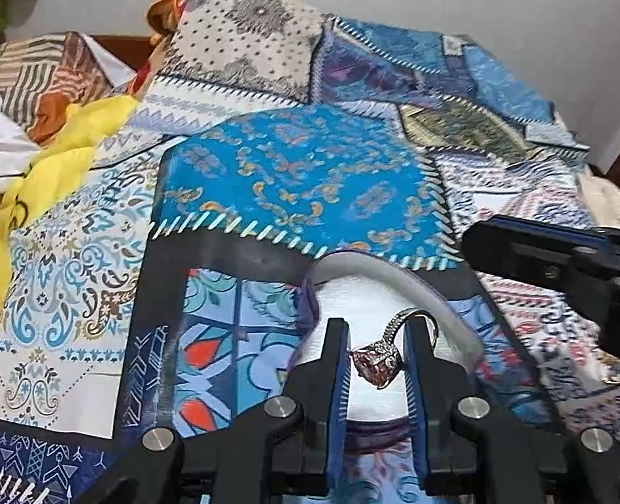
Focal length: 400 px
<question>i need the depth for the pink stone at pixel x=380, y=363
Reply in plain English.</question>
<answer>The depth of the pink stone at pixel x=380, y=363 is 126 mm.</answer>
<question>Tell me how far into the scene the patchwork bedspread at pixel x=299, y=174 sits, measured from the camera. Reply in plain English.</question>
<answer>The range from the camera to the patchwork bedspread at pixel x=299, y=174 is 307 mm.</answer>
<question>At what distance from the camera does the spot at pixel x=154, y=218 appear? Reply in plain English.</question>
<answer>By my estimate, the spot at pixel x=154, y=218 is 248 mm from the camera.</answer>
<question>Say how far the patchwork bedspread at pixel x=299, y=174 is from the white round jewelry box at pixel x=371, y=289. Reply in plain English.</question>
<answer>Going straight from the patchwork bedspread at pixel x=299, y=174 to the white round jewelry box at pixel x=371, y=289 covers 125 mm.</answer>
<question>For this image, is the camera closer to the spot at pixel x=180, y=399 or not, when compared with the white round jewelry box at pixel x=371, y=289?</question>
<answer>yes</answer>
<question>How far from the camera would you say the spot at pixel x=362, y=0 is? Reply in plain English.</question>
<answer>From the viewpoint of this photo, the spot at pixel x=362, y=0 is 1260 mm away.</answer>
<question>What's the camera's distance to the spot at pixel x=282, y=221? Reply in plain English.</question>
<answer>The depth of the spot at pixel x=282, y=221 is 265 mm.</answer>
<question>How far does the camera sit from the spot at pixel x=360, y=414? Reply in plain English.</question>
<answer>Looking through the camera, the spot at pixel x=360, y=414 is about 166 mm away.</answer>
